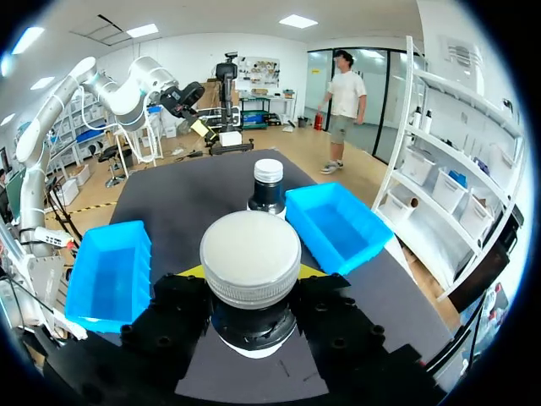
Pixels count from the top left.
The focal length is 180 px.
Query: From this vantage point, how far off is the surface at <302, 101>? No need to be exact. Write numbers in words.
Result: four hundred forty centimetres
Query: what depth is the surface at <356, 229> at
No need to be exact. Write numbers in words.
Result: forty-one centimetres
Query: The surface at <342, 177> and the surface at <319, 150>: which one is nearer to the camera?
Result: the surface at <342, 177>
